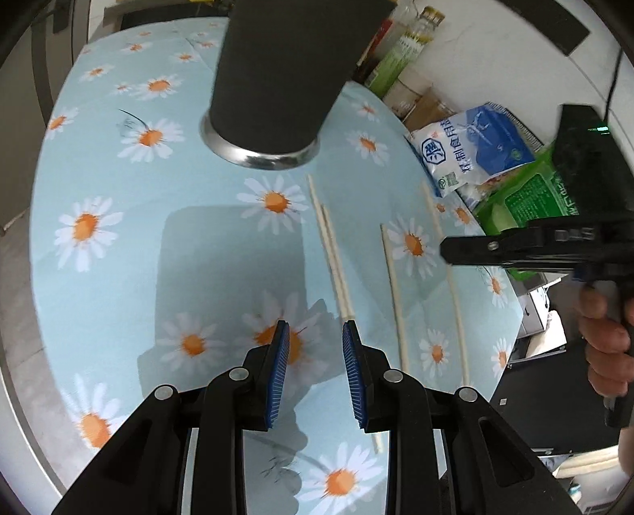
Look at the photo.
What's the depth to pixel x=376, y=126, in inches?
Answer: 12 in
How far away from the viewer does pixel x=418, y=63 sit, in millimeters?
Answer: 309 mm
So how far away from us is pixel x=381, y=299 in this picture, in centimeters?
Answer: 18 cm
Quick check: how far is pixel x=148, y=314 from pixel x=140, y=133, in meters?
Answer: 0.16 m
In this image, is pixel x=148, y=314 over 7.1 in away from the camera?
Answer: no
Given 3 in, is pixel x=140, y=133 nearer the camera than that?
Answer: no
